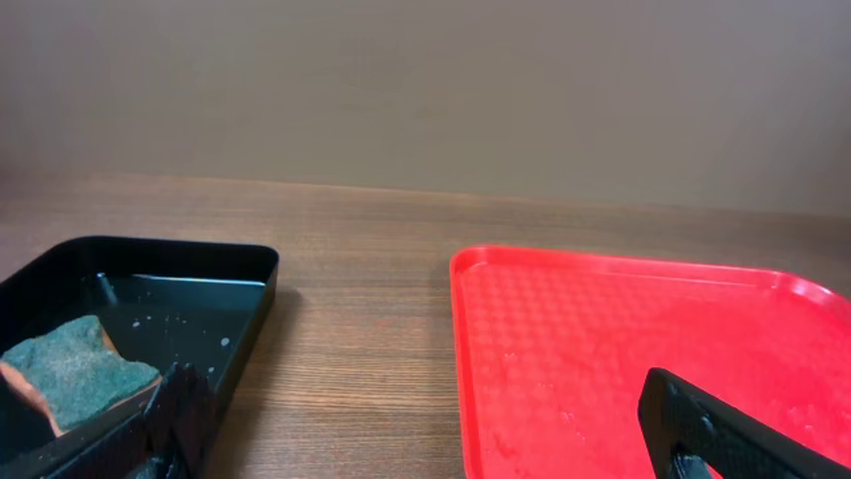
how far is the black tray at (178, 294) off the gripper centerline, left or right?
About 21.5 centimeters to the left, I think.
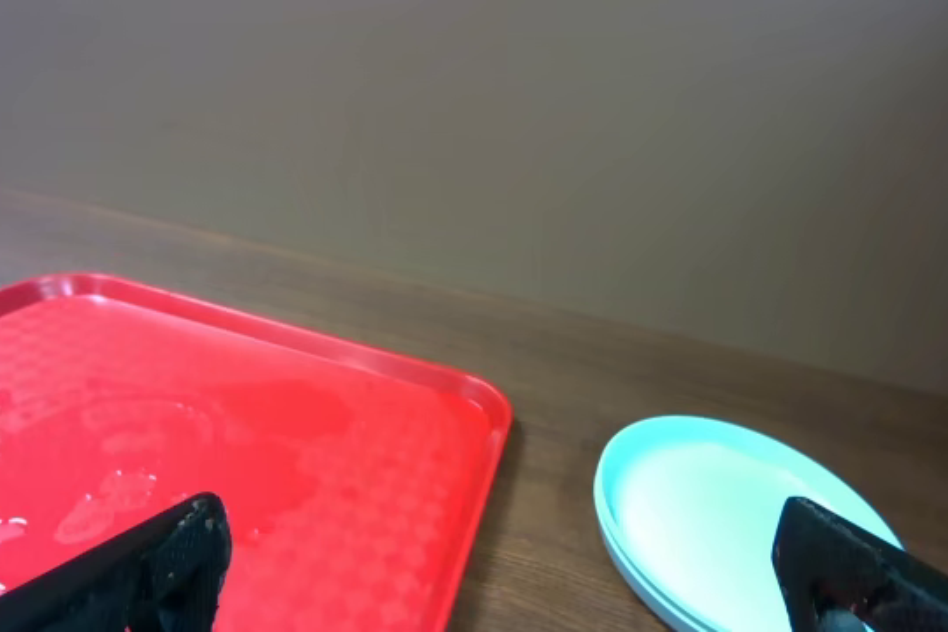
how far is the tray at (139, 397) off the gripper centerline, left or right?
About 24.4 centimeters to the left, I think.
